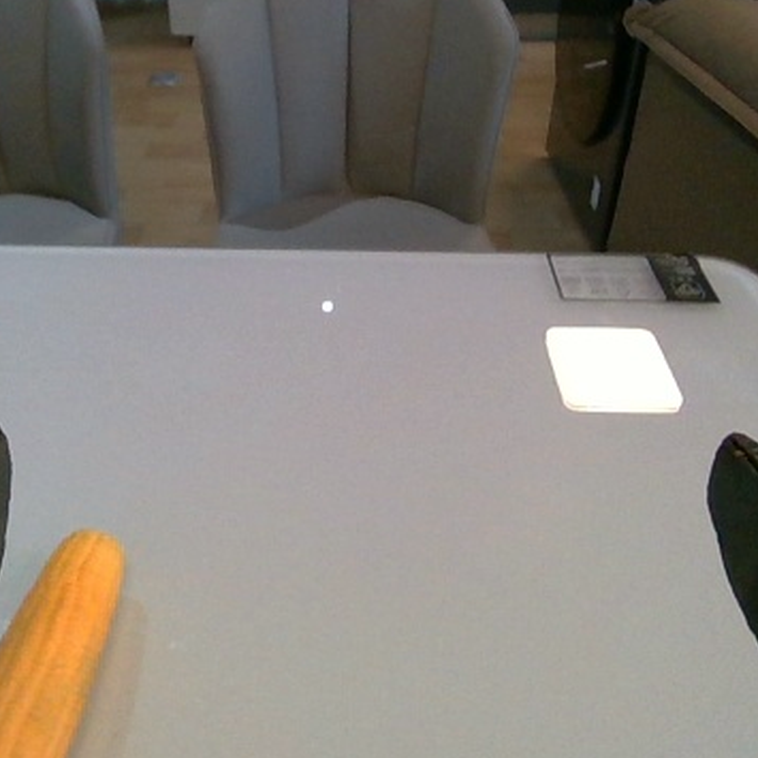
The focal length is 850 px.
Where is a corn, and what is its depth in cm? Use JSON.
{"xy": [37, 660], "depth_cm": 38.9}
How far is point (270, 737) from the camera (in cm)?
41.4
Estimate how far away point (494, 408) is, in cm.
63.2
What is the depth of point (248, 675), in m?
0.441
